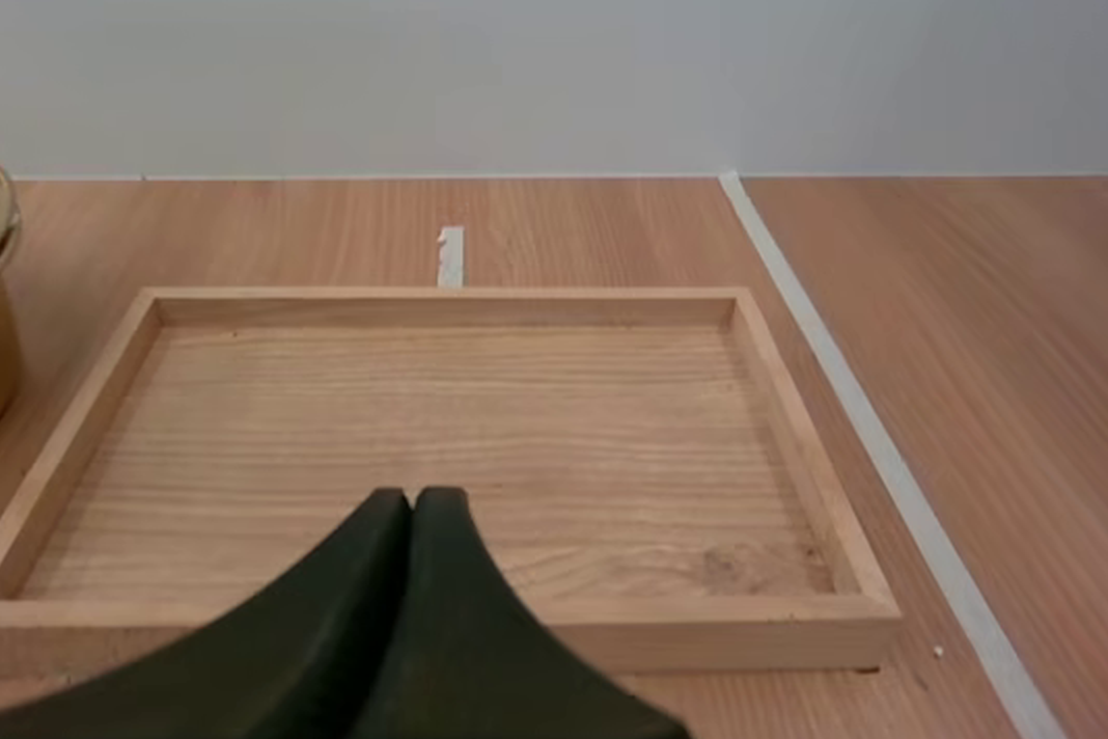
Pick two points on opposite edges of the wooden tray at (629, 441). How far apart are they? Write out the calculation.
Physical span ≈ 26.1 cm
Edge pixels: (22, 483), (836, 477)
Apparent span = √((836 − 22)² + (483 − 477)²) = 814 px
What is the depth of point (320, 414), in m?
0.303
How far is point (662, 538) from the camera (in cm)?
25.8
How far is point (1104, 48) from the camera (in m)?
0.444
